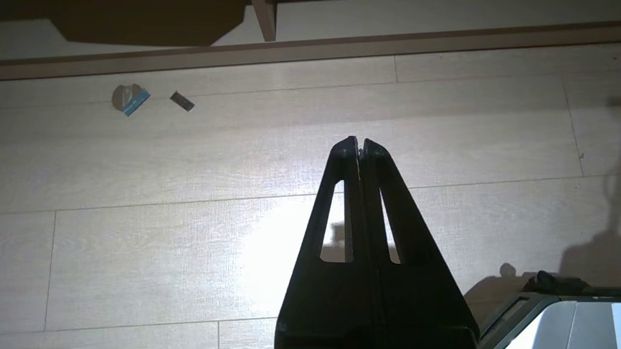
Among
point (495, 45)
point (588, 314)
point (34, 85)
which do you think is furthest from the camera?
point (34, 85)

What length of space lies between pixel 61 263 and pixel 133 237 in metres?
0.129

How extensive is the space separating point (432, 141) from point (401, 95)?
0.102 meters

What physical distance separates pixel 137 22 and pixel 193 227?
14.32 inches

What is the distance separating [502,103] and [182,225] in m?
0.608

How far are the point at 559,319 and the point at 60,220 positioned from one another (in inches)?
29.56

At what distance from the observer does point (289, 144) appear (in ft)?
2.179

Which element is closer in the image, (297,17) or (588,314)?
(588,314)

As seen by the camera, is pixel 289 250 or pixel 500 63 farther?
pixel 500 63

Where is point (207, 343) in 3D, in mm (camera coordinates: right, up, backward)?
(-165, -271, -605)

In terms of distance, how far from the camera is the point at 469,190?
0.631 metres

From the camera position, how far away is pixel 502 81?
664mm

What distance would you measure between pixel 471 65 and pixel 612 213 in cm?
35.4

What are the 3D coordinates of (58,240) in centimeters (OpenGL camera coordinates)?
(-43.4, -11.3, -65.6)

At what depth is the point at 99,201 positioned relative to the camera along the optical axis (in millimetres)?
664

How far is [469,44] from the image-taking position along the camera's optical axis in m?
0.656

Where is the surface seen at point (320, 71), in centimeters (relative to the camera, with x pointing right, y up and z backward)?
(2.0, 19.2, -68.7)

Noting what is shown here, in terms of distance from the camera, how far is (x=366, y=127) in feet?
2.174

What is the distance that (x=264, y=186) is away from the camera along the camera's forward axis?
651 millimetres

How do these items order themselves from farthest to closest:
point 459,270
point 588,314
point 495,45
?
1. point 495,45
2. point 459,270
3. point 588,314

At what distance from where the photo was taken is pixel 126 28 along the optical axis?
0.640 m

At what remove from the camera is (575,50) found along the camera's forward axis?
2.188 feet

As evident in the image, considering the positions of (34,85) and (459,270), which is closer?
(459,270)
